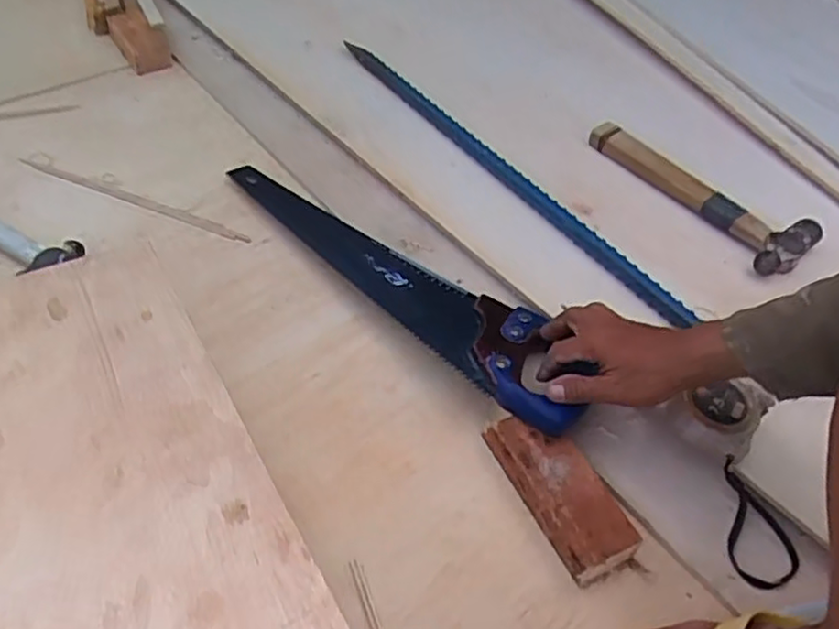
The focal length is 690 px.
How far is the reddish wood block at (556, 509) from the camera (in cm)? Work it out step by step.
Endpoints: (507, 417), (609, 573)
Physical span ≈ 16.3 cm
Span in the image = sqrt((609 - 507)^2 + (573 - 417)^2) = 186 px
Depth = focal length * physical span / span in the image = 690 * 16.3 / 186 = 60.5 cm
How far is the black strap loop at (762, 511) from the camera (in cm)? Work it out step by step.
Endpoints: (723, 466), (797, 572)
Physical span ≈ 11.2 cm
Span in the image = sqrt((797 - 723)^2 + (572 - 466)^2) = 129 px
Depth = focal length * physical span / span in the image = 690 * 11.2 / 129 = 59.9 cm
